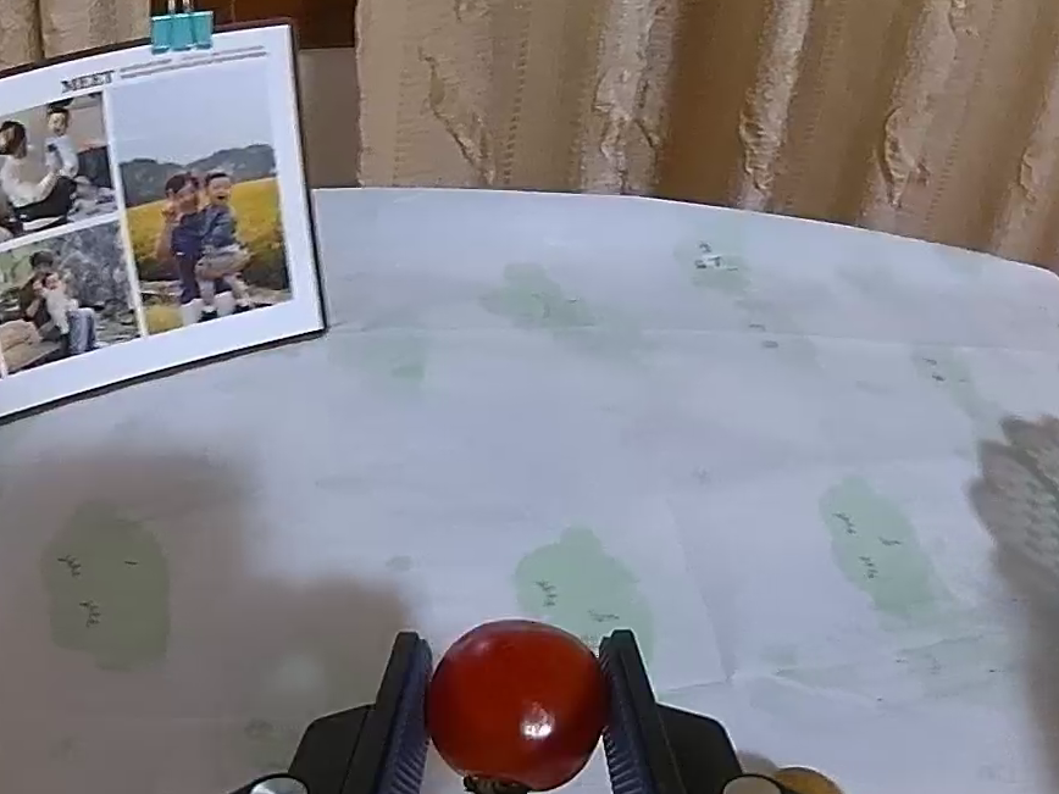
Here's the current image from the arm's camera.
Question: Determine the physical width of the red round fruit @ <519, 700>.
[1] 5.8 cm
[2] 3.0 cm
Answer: [2] 3.0 cm

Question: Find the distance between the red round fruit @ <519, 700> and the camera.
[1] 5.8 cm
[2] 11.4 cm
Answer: [2] 11.4 cm

